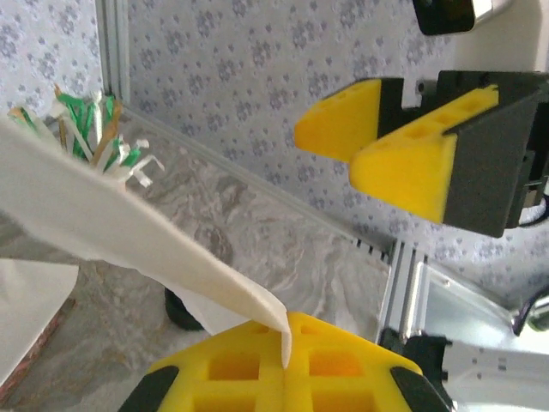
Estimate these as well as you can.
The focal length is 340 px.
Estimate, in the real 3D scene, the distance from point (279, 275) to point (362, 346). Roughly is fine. About 545 millimeters
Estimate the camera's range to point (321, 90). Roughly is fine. About 600 millimeters
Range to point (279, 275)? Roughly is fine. About 607 millimeters
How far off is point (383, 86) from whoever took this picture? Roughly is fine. About 204 millimeters
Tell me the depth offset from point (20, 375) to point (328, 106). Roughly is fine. About -195 millimeters
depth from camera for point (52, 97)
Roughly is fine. About 641 millimeters
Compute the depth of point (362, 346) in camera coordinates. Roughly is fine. About 71 millimeters
